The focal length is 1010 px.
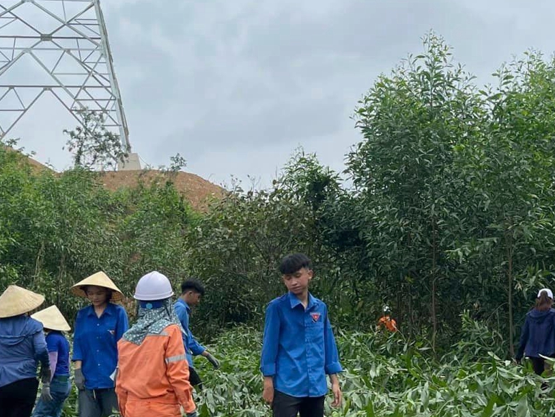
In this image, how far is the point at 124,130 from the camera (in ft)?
96.3

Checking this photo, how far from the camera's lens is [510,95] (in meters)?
16.6

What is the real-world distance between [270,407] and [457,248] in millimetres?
7283

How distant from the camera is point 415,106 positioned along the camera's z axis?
15565 millimetres

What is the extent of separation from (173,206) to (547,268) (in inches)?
493

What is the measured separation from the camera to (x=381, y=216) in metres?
15.8

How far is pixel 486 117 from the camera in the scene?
1581cm

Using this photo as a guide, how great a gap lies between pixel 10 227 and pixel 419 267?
8849 millimetres

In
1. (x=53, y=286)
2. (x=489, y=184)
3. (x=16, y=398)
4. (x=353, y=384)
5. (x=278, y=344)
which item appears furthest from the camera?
(x=53, y=286)

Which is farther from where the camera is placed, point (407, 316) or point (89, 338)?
point (407, 316)

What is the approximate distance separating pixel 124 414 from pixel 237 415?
194 cm

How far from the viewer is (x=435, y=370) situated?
40.6 feet

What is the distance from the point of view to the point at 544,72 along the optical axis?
23796 millimetres

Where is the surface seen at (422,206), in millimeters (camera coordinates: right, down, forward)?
(2213, -35, 15329)

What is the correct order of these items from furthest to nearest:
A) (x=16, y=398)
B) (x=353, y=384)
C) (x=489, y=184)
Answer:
(x=489, y=184), (x=353, y=384), (x=16, y=398)

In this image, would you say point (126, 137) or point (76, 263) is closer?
point (76, 263)

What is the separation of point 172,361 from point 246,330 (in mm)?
11312

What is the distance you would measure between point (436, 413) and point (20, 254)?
14.7 metres

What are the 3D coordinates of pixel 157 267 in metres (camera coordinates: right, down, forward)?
(-2.27, 1.14, 20.14)

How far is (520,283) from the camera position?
14.7 m

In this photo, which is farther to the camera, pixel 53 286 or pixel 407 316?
pixel 53 286

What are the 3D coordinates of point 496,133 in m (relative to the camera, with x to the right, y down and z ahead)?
(3.28, -1.12, 14.85)

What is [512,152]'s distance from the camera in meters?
14.5
